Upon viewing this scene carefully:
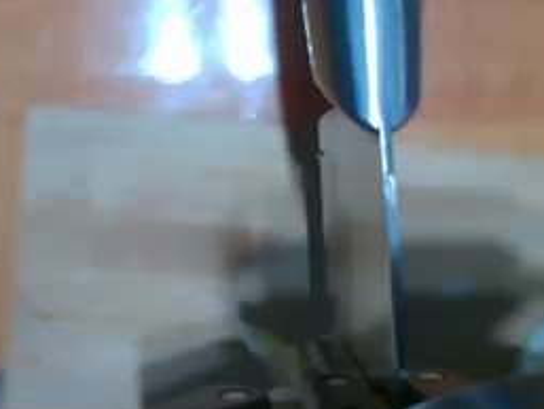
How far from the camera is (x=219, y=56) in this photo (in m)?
0.350

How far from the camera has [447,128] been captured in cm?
35.2

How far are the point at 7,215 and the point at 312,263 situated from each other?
0.115m

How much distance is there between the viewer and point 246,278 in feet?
1.115

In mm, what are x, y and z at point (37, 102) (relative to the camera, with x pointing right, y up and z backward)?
(-88, 38, -350)

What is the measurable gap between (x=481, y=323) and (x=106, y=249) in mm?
133

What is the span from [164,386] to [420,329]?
92 millimetres

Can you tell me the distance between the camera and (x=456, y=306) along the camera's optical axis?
1.122 ft

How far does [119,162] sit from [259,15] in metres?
0.075

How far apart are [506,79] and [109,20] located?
147 mm

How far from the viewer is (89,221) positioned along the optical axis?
0.336 metres

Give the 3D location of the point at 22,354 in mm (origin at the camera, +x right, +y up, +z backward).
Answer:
(-89, -54, -338)

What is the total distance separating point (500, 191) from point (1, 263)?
0.182 m

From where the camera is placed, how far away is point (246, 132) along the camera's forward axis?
34.3 centimetres

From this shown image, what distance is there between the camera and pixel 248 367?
342 millimetres

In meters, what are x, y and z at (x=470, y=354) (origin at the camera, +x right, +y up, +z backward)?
(0.068, -0.051, -0.343)

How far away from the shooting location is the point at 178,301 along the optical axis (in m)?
0.339

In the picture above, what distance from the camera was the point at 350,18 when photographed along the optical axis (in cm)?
16.4
